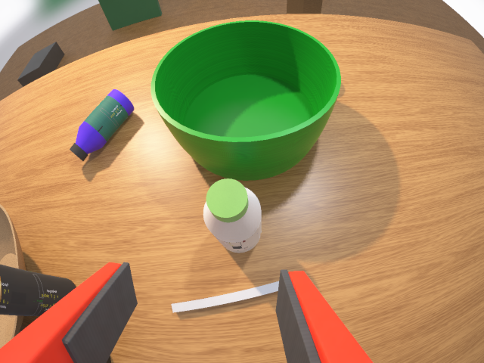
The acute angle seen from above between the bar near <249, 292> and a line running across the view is 14°.
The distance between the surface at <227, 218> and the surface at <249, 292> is 11.2 cm.
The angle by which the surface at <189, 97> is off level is 78°.
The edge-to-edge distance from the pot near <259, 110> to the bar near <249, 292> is 11.7 cm.
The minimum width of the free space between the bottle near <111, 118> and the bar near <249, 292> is 24.2 cm.
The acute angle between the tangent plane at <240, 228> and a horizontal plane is 62°.
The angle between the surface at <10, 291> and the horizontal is 90°.
